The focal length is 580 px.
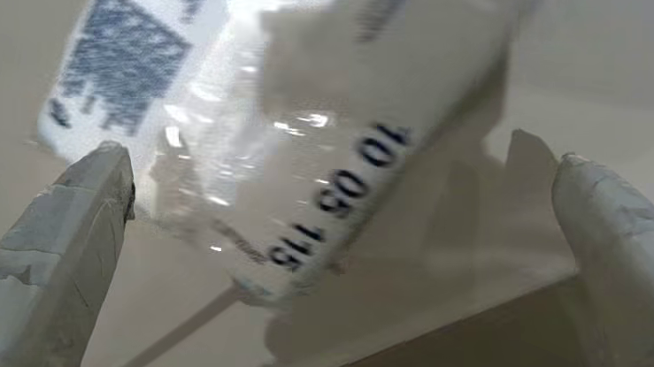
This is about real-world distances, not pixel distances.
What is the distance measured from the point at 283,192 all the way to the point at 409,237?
0.059m

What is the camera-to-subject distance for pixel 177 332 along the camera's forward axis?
0.775 feet

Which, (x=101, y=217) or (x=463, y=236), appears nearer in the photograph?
(x=101, y=217)

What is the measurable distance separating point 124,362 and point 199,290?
0.061 metres

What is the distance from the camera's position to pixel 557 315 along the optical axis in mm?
195

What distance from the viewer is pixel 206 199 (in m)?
0.162

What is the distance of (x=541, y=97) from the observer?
17.6 cm

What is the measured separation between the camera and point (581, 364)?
0.193 metres

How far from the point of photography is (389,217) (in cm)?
19.8

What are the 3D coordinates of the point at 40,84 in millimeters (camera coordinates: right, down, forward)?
(-102, -35, 197)

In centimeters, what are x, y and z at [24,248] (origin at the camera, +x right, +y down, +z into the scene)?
(-5.3, 1.1, 9.6)

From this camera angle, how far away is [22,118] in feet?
0.668

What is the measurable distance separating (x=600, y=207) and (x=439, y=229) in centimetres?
7.9

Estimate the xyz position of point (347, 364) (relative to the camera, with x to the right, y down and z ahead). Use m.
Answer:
(0.007, 0.072, 0.227)

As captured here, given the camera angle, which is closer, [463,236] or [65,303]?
[65,303]

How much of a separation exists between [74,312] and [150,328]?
0.147 m

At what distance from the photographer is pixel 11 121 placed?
20.5 cm

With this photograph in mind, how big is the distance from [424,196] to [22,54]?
14.6 cm

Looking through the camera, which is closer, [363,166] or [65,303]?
[65,303]

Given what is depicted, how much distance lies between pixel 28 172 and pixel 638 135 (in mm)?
213

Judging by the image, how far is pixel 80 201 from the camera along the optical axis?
0.110 meters
